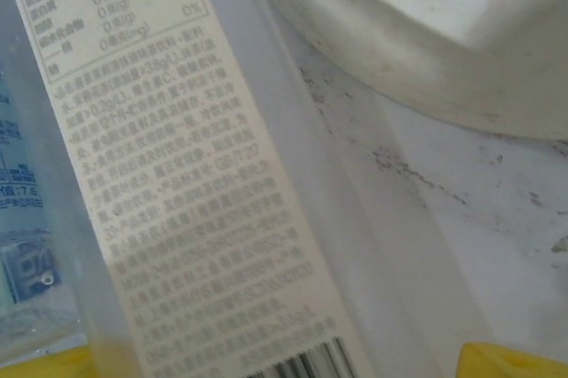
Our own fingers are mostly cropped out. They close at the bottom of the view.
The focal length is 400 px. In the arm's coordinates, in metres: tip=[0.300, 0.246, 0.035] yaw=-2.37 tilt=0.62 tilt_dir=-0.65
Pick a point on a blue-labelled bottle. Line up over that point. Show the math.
Blue-labelled bottle: pixel (1, 164)
Spot straight below the gripper: (297, 362)
Gap right in the picture: about -0.068 m
Gap up in the picture: about 0.045 m
Picture right, in the arm's axes = (cos(yaw), sin(yaw)) = (cos(-2.37), sin(-2.37)) = (-0.717, -0.697)
Picture up, in the arm's axes = (-sin(yaw), cos(yaw)) = (0.697, -0.717)
Move = gap right * picture right + gap up * picture up = -0.068 * (-0.717, -0.697) + 0.045 * (0.697, -0.717) = (0.080, 0.015) m
Target = tip + move = (0.300, 0.246) + (0.080, 0.015) = (0.380, 0.261) m
Distance to move = sqrt(0.080^2 + 0.015^2) = 0.081 m
Already lined up (within 0.02 m)? 0.081 >= 0.02, so no
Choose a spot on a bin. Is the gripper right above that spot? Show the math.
Bin: pixel (457, 22)
Spot straight below the gripper: (297, 362)
Gap right in the picture: about 0.032 m
Gap up in the picture: about 0.065 m
Picture right, in the arm's axes = (cos(yaw), sin(yaw)) = (cos(-2.37), sin(-2.37)) = (-0.717, -0.697)
Picture up, in the arm's axes = (-sin(yaw), cos(yaw)) = (0.697, -0.717)
Move = gap right * picture right + gap up * picture up = 0.032 * (-0.717, -0.697) + 0.065 * (0.697, -0.717) = (0.022, -0.069) m
Target = tip + move = (0.300, 0.246) + (0.022, -0.069) = (0.322, 0.177) m
Distance to move = sqrt(0.022^2 + (-0.069)^2) = 0.072 m
Lined up (within 0.02 m)? 0.072 >= 0.02, so no
